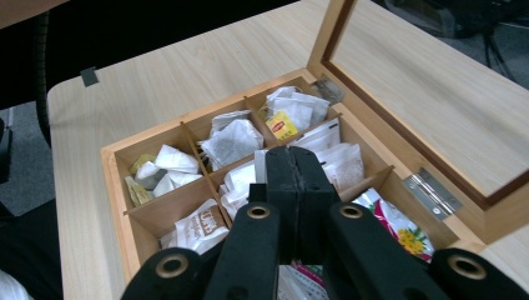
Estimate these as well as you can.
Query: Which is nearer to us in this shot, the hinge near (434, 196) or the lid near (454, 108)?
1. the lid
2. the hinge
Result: 2.
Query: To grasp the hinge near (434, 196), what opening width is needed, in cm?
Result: 2.0 centimetres
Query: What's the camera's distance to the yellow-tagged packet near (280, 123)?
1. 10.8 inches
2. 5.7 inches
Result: 1.
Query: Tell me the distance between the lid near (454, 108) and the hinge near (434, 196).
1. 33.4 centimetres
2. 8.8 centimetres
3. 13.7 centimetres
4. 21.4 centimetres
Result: 4.
